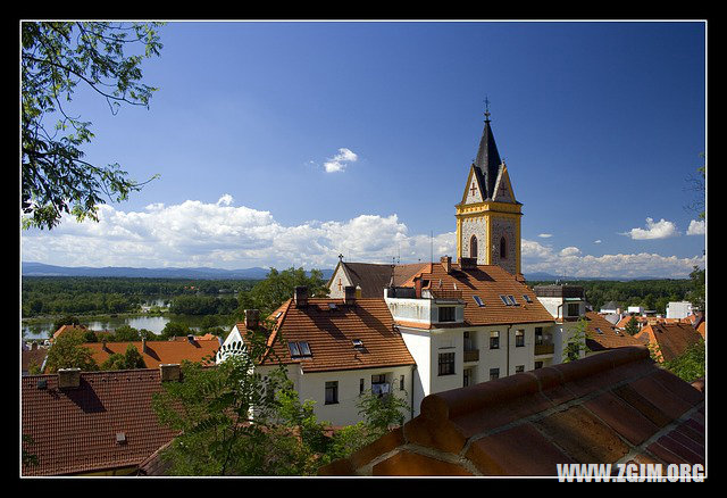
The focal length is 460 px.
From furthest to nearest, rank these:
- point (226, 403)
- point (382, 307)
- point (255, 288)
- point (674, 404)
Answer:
point (255, 288), point (382, 307), point (226, 403), point (674, 404)

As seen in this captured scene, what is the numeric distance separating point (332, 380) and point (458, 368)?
246 inches

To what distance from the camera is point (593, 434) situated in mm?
1848

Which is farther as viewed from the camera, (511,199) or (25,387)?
(511,199)

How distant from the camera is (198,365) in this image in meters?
5.59

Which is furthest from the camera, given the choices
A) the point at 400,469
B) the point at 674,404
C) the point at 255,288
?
the point at 255,288

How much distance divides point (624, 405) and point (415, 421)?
4.30 ft

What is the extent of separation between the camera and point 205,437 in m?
4.68

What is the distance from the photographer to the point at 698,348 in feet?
31.0

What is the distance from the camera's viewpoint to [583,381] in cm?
234

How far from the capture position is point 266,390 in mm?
4898

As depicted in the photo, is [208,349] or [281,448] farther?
[208,349]

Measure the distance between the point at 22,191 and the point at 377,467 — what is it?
392cm

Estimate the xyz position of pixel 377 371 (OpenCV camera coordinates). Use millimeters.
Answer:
(620, 5334, 20109)

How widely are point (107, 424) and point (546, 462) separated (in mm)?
15680

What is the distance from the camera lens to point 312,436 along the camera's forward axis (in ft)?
30.3

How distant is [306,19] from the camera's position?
2496 mm

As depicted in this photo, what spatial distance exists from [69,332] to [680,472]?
38.1m

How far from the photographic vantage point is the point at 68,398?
14.4 metres

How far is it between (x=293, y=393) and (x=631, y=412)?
8.41 meters

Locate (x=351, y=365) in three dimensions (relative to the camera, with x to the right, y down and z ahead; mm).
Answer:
(-503, 4909, 19406)

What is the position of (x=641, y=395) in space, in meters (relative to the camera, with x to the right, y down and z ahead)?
(1.48, 0.78, 2.45)

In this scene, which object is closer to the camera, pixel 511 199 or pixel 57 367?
pixel 57 367
